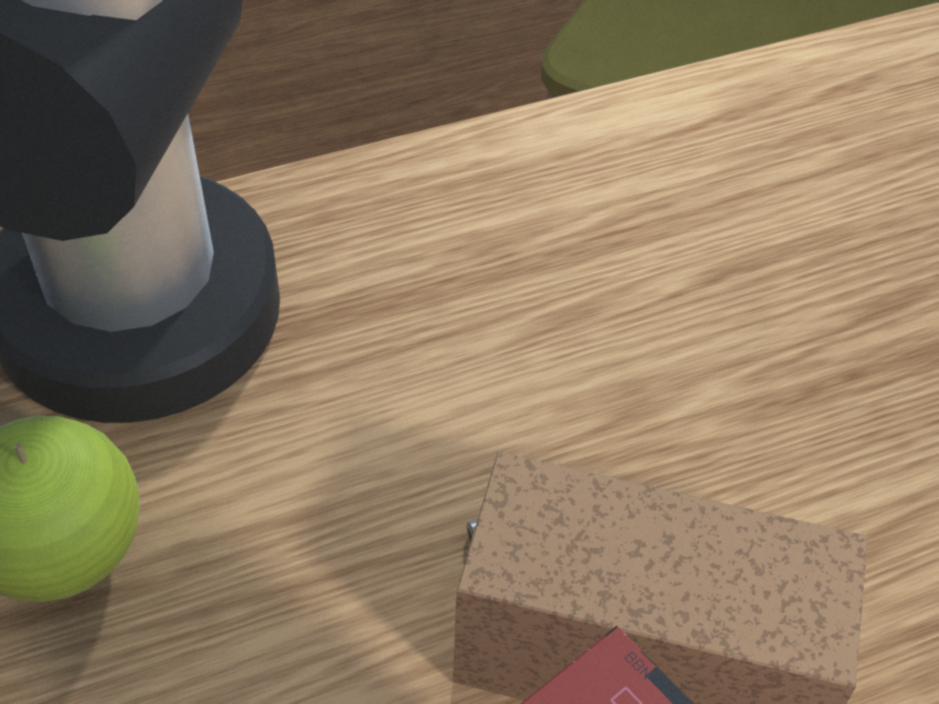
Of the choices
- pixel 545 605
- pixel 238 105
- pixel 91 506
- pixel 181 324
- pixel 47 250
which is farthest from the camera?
pixel 238 105

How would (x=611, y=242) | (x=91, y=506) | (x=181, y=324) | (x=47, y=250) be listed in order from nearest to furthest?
(x=91, y=506) < (x=47, y=250) < (x=181, y=324) < (x=611, y=242)

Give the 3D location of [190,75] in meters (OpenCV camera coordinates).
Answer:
(-0.107, -0.106, 0.510)

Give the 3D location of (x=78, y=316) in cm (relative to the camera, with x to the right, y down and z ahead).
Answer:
(-17.4, -1.6, 59.2)

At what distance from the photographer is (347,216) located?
0.69 meters

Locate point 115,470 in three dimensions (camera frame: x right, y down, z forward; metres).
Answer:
(-0.141, 0.047, 0.527)

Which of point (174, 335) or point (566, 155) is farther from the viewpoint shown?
point (566, 155)

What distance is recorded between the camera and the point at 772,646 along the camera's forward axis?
0.46m

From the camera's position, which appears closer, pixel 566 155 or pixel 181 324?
pixel 181 324

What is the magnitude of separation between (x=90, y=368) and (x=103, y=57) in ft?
0.55

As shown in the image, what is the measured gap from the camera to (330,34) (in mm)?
2080

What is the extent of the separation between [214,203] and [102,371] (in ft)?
0.36

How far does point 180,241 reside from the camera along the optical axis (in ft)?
1.89

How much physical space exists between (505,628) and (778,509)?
164 mm

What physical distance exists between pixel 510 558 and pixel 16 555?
0.617 feet

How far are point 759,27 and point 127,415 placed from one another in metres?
0.98

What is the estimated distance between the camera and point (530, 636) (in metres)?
0.48

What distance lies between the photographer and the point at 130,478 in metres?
0.54

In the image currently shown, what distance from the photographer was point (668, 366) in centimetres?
63.5

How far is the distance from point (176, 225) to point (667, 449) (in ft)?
0.79

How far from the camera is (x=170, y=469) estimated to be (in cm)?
59.2

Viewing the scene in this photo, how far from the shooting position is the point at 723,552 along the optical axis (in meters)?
0.48
